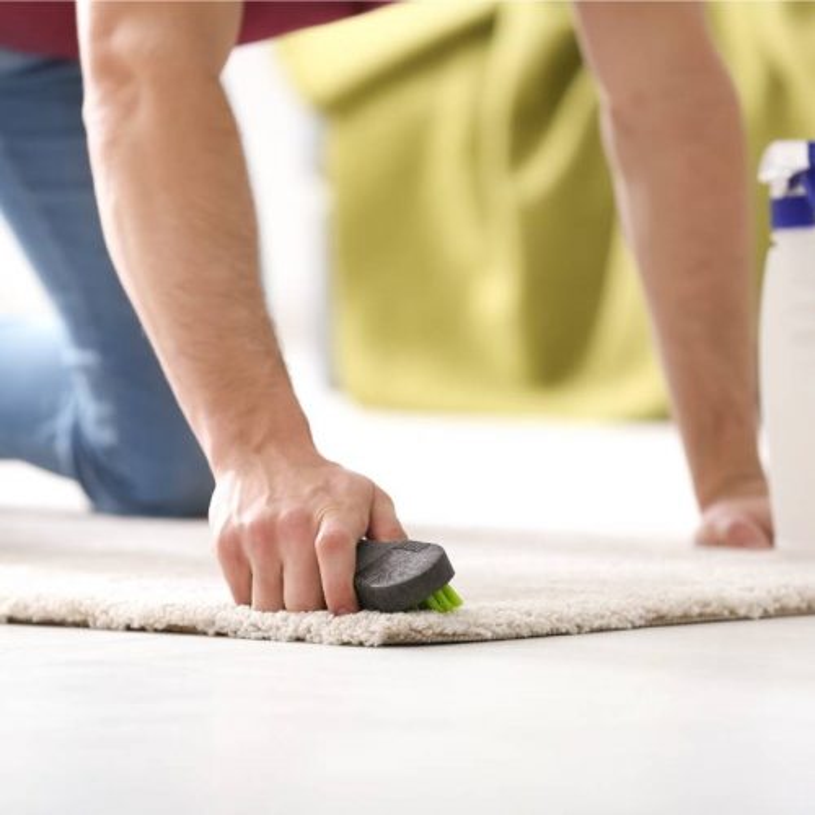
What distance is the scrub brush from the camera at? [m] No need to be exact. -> 1.8 m from the camera.
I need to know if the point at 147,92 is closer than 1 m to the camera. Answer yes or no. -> no
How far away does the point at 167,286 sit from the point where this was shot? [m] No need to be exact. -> Looks like 2.0 m.
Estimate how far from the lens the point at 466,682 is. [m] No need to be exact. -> Roughly 1.7 m from the viewpoint.
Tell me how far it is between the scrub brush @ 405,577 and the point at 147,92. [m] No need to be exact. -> Best guess: 0.4 m.
